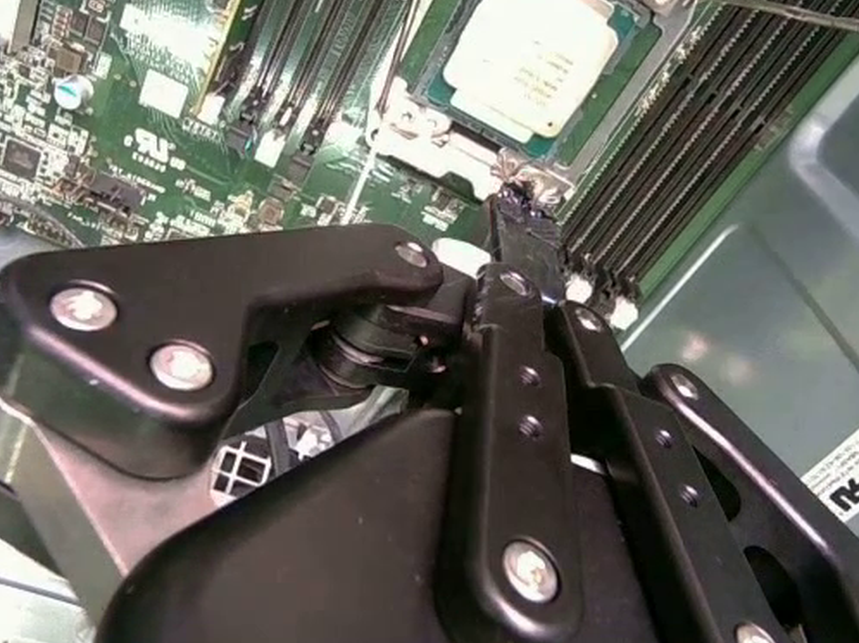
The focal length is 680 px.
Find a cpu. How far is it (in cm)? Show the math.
Pixel: (535, 49)
Edges: (472, 16), (590, 90)
Span in the image = √((590 − 472)² + (90 − 16)²) = 139 px
True span ≈ 4.2 cm
Depth = focal length × true span / span in the image = 680 × 4.2 / 139 = 20.5 cm
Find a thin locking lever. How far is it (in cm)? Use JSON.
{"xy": [833, 21], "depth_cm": 14.2}
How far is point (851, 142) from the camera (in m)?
0.21
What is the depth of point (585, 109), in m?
0.22
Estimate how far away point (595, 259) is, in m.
0.25
